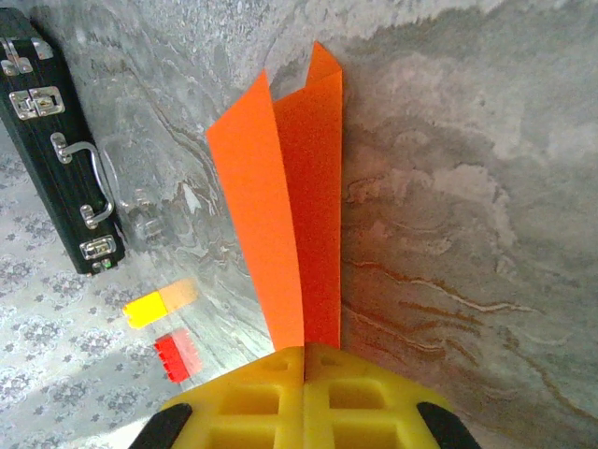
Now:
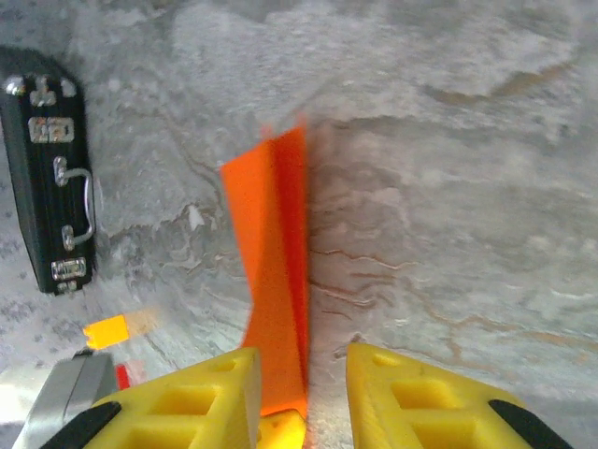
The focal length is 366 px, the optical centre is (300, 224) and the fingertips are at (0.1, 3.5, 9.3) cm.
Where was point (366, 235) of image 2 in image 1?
[422, 246]
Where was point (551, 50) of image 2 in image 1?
out of view
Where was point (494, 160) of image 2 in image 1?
out of view
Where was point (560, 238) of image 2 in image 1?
out of view
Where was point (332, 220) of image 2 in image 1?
[359, 216]
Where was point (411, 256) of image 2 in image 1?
[516, 295]
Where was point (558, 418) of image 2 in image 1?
out of view
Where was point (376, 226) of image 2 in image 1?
[440, 234]
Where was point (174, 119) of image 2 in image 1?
[141, 72]
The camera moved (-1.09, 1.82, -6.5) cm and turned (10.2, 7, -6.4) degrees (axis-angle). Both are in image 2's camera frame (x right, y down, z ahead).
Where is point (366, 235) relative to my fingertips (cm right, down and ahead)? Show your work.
In image 1: (422, 246)
Lens distortion: small
With the camera's turn undone = (422, 246) rotated by (-10.2, -7, 6.4) degrees = (370, 322)
Disparity in y = 322 - 235 = 87 px
Pixels from centre = 322 - 224 = 98 px
Depth = (focal length * move down - pixels from centre * move ahead) / disparity = (366 * 1.82 - 98 * (-6.5)) / 87 = (666.12 - (-637)) / 87 = 1303.12 / 87 = 15.0 cm
Right of the camera = (x - centre x) * depth / focal length = (366 - 300) * 15.0 / 366 = 2.7 cm
Down from the camera = (y - centre y) * depth / focal length = (235 - 224) * 15.0 / 366 = 0.5 cm
From the fingertips = (right, down, depth) - fingertips = (2.7, 0.5, 15.0) - (0.1, 3.5, 9.3) = (2.6, -3.0, 5.7) cm
Would the fingertips close on that exact spot? no
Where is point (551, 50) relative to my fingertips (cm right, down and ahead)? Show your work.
In image 1: out of view, so can't triangulate
Depth by eye ≈ 9.2 cm
Right of the camera = (x - centre x) * depth / focal length = (551 - 300) * 9.2 / 366 = 6.3 cm
Down from the camera = (y - centre y) * depth / focal length = (50 - 224) * 9.2 / 366 = -4.4 cm
From the fingertips = (right, down, depth) - fingertips = (6.3, -4.4, 9.2) - (0.1, 3.5, 9.3) = (6.2, -7.9, -0.1) cm
Would the fingertips close on that exact spot? no
